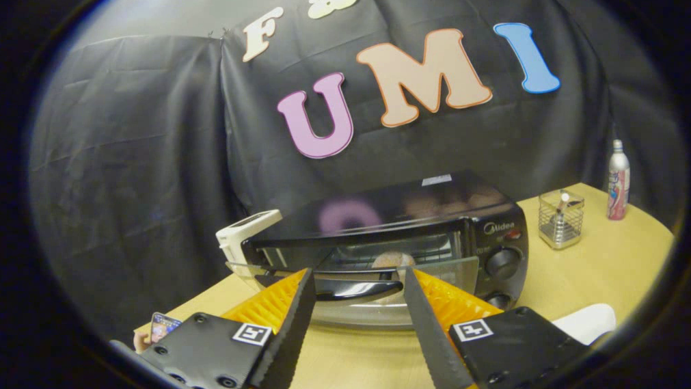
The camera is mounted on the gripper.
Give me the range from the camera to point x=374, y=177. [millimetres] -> 717
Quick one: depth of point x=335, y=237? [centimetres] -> 21.6
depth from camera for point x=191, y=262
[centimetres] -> 71.8
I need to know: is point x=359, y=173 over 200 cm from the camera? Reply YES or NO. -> NO
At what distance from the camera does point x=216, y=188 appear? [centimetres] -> 86.5
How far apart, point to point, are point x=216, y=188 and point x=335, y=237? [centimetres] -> 85.8
